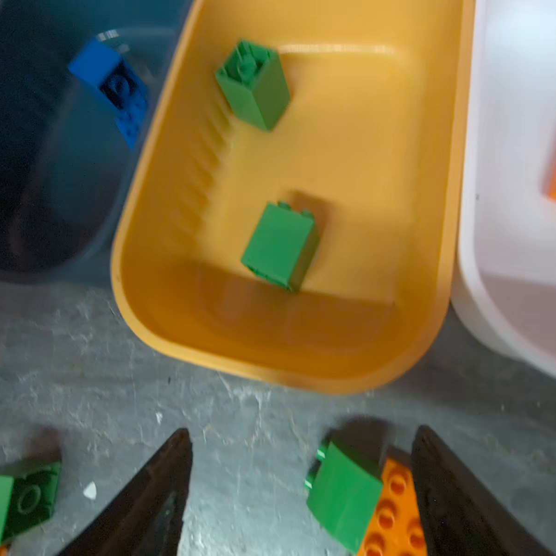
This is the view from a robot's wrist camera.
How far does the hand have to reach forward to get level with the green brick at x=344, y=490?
Close to 31 mm.
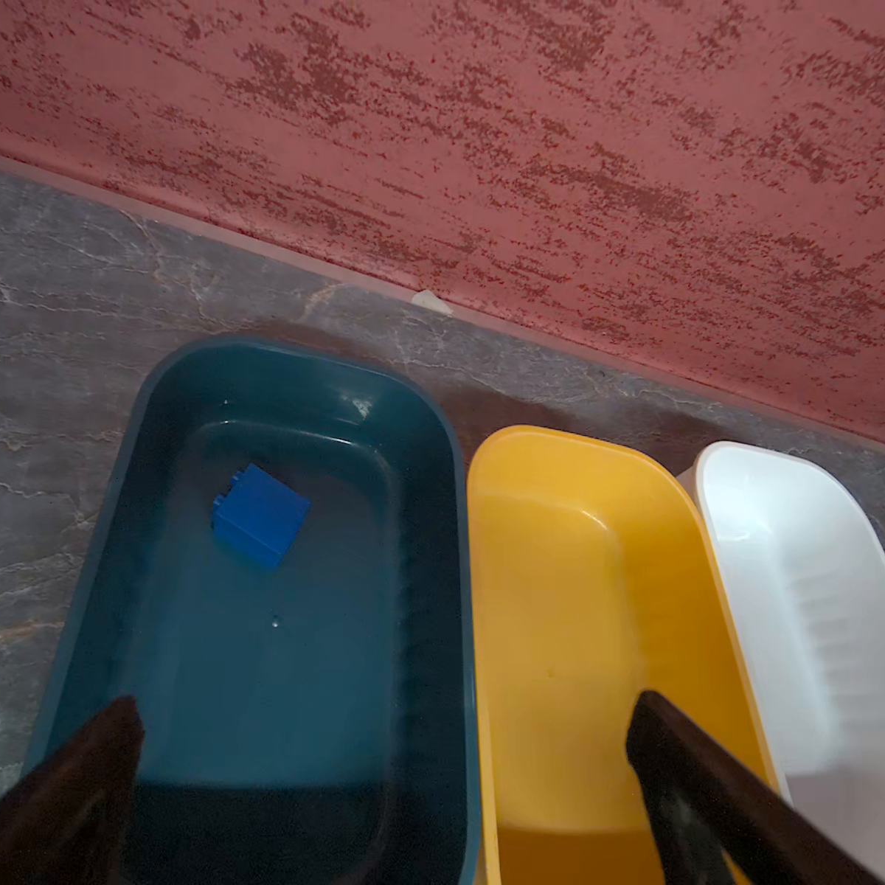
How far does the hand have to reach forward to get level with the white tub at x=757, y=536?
Close to 268 mm.
